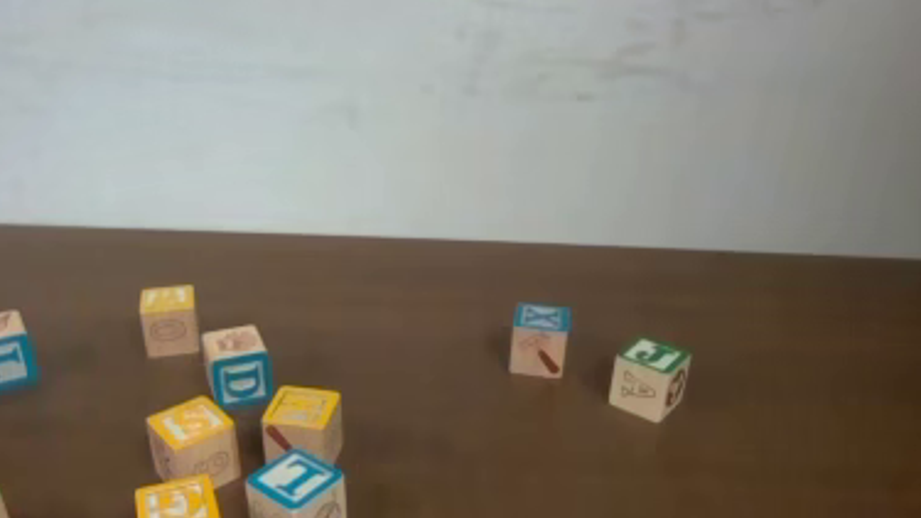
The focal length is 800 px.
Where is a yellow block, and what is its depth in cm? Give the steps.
Location: (178, 506)
Edges: (138, 514), (215, 498)
Size in the image = √((215 − 138)² + (514 − 498)²) = 79 px
True size ≈ 3.0 cm
Distance = focal length × true size / size in the image = 800 × 3.0 / 79 = 30.4 cm
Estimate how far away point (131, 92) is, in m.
0.586
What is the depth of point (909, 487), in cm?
38.1
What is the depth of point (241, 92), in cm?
58.2
